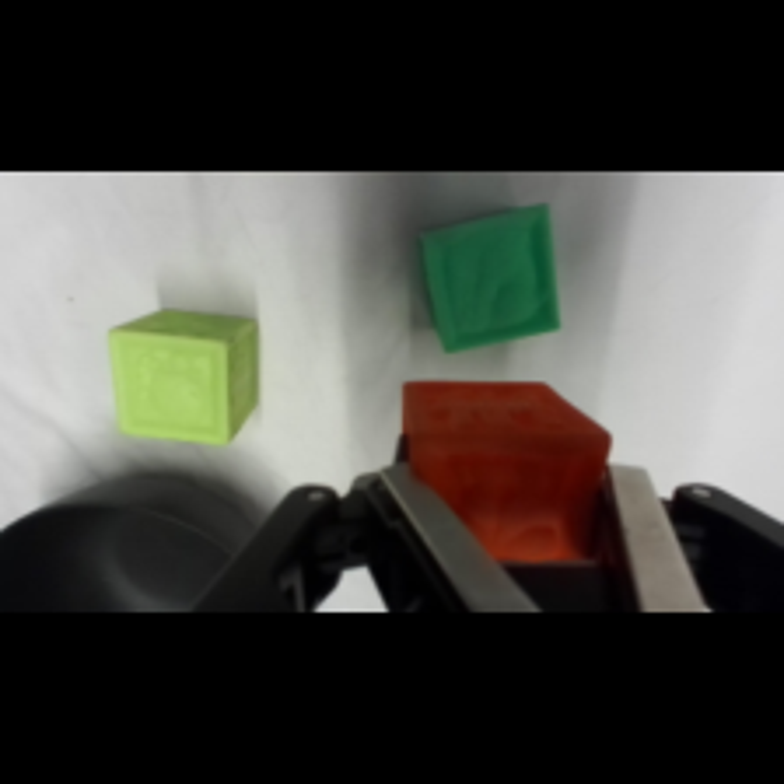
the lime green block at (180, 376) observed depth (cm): 20.5
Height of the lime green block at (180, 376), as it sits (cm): 4.9
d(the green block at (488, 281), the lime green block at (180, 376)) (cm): 15.2
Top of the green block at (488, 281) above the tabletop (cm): 5.5
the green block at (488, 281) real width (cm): 5.2
